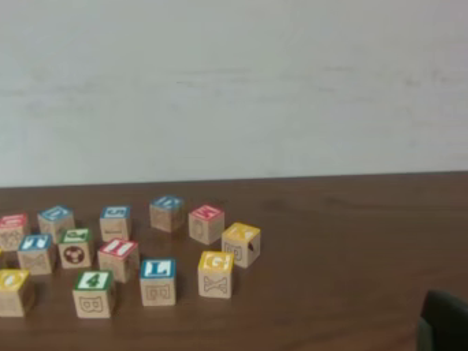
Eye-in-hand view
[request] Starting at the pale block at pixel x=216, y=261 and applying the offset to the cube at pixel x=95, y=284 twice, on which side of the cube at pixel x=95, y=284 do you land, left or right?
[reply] left
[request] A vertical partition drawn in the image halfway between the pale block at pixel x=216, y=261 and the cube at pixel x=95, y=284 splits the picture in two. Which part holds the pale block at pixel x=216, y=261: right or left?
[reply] right
